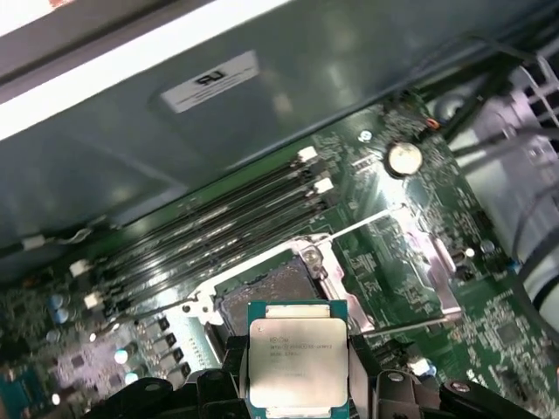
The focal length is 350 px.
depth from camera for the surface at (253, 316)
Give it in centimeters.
Looks like 15.2 centimeters.
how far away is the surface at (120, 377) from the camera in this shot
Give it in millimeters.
The camera is 210 millimeters from the surface at (120, 377).
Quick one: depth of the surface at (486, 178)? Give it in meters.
It's about 0.228 meters away.
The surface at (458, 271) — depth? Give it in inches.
Maybe 8.3 inches.
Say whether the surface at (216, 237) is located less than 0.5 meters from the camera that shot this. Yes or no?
yes
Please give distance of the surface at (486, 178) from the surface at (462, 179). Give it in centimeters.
~2.7 centimeters
